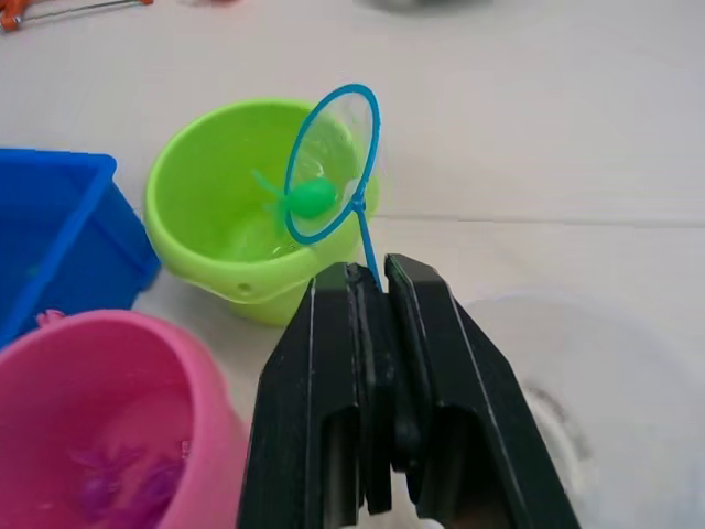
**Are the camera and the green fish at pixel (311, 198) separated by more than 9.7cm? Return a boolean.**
true

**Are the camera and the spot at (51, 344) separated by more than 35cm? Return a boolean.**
false

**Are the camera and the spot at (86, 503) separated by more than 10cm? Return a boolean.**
true

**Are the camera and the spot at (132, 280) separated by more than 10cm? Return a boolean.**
true

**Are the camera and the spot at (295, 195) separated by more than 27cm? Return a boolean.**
false

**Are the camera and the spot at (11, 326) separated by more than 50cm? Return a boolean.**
false

